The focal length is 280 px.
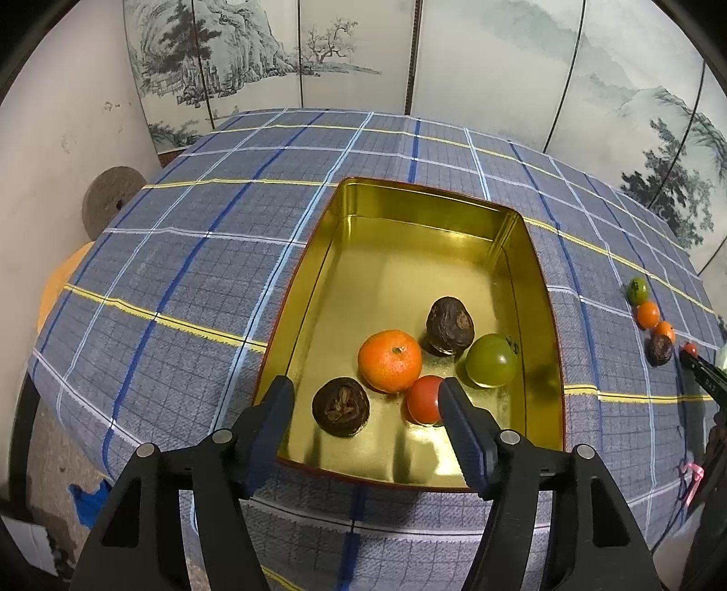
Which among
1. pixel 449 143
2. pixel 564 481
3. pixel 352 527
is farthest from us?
pixel 449 143

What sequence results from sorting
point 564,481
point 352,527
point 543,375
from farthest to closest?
1. point 543,375
2. point 352,527
3. point 564,481

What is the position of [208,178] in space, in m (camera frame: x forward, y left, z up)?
(0.335, 0.231, 0.192)

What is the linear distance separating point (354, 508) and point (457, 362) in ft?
0.409

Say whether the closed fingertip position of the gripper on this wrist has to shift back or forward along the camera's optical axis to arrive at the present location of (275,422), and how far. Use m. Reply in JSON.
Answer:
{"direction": "back", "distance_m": 0.048}

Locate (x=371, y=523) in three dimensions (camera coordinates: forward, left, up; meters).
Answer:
(0.131, -0.004, -0.130)

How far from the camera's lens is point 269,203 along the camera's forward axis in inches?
11.58

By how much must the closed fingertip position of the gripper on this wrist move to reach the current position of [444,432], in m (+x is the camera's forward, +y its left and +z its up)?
(0.035, -0.053, -0.047)

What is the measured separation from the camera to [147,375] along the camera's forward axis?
174 millimetres

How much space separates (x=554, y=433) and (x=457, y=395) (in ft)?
0.325

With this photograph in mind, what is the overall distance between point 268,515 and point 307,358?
0.113 meters

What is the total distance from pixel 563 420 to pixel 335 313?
176 millimetres

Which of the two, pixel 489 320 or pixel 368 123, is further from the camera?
pixel 368 123

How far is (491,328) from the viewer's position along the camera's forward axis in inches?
8.34

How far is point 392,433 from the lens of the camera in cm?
16.5

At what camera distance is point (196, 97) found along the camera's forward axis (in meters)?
0.862

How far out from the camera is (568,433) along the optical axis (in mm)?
154

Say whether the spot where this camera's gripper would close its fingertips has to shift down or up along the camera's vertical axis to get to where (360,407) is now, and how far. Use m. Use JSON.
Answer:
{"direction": "down", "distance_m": 0.023}

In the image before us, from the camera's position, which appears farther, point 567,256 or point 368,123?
point 368,123

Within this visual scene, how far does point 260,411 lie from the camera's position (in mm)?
81

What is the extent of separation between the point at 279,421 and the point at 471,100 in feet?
3.174

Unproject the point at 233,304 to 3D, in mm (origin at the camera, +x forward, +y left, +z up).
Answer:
(215, 110, 3)

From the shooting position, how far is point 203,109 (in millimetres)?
925

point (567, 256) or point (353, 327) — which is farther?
point (567, 256)

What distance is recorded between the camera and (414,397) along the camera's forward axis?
0.159 metres

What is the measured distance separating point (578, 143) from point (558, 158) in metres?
0.104

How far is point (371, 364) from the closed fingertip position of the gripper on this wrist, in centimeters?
3.3
